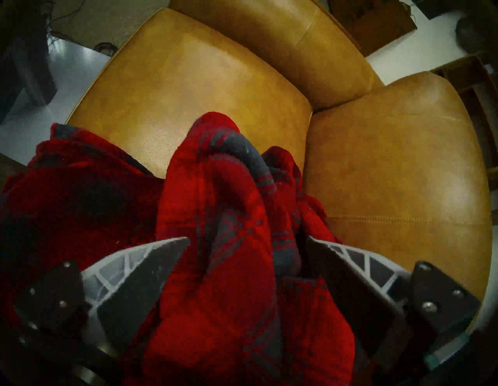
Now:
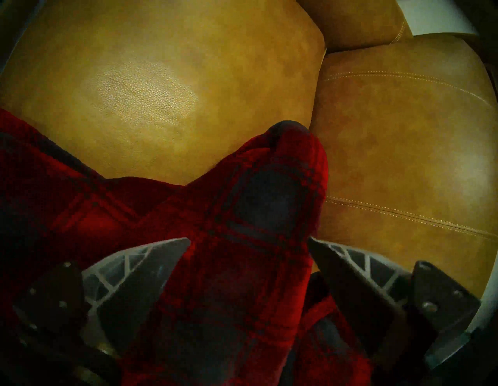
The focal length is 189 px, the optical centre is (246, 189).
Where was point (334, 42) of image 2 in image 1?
[317, 103]
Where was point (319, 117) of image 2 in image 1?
[310, 157]
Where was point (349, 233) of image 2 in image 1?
[345, 243]
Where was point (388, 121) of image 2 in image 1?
[362, 153]
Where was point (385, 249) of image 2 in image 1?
[377, 252]
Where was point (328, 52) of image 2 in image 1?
[314, 113]
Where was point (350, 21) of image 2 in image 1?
[327, 85]
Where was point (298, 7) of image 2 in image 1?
[287, 81]
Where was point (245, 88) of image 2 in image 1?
[253, 137]
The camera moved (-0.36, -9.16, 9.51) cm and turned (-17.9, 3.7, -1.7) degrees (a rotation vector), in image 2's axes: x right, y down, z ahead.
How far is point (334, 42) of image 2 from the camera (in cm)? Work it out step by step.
Match in image 1: (317, 103)
Lens distortion: too large to triangulate
Depth ≈ 42.1 cm
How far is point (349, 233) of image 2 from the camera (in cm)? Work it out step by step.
Match in image 1: (345, 243)
Lens distortion: too large to triangulate
Depth ≈ 35.0 cm
